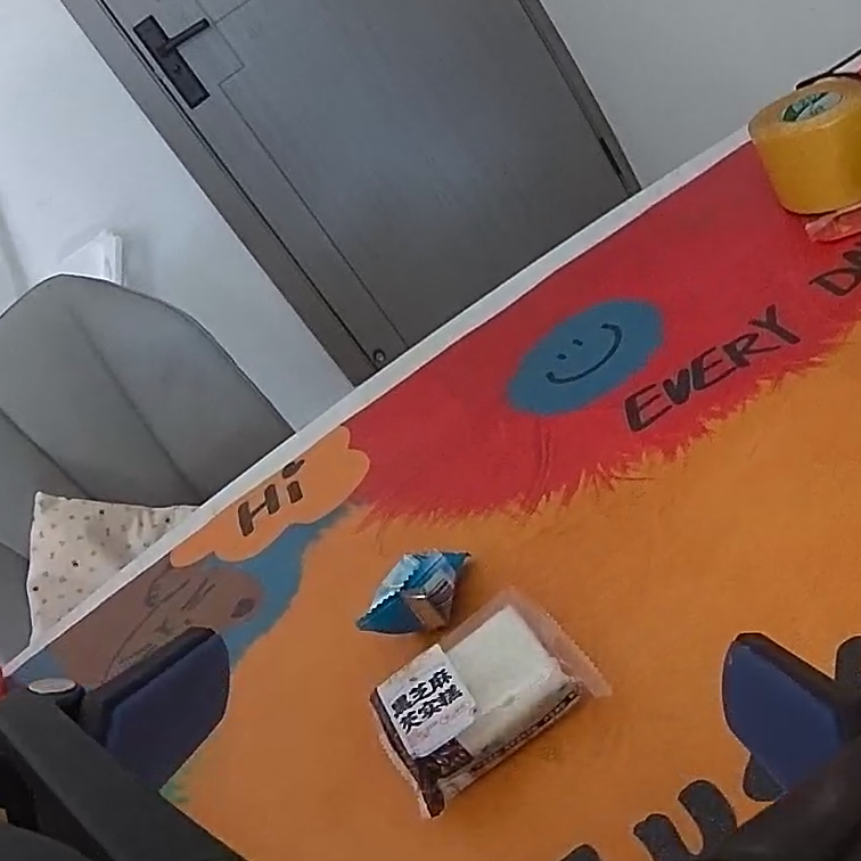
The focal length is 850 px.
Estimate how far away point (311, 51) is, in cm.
171.9
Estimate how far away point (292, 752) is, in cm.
35.2
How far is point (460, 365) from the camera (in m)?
0.526
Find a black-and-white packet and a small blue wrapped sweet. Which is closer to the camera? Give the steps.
Black-and-white packet: at (476, 711), depth: about 27.9 cm
Small blue wrapped sweet: at (413, 591), depth: about 33.6 cm
Depths: 27.9 < 33.6
Closer to the camera: black-and-white packet
